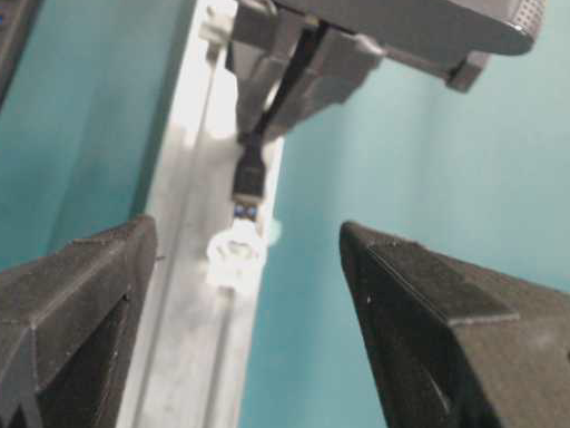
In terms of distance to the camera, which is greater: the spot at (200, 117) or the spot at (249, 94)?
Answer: the spot at (200, 117)
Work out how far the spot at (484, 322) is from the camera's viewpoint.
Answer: ~3.3 in
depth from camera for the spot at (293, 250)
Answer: ~14.5 in
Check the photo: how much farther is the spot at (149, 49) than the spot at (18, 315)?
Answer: ~12.3 in
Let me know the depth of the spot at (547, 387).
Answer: ~2.9 in
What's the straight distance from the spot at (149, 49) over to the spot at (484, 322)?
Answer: ~13.7 in
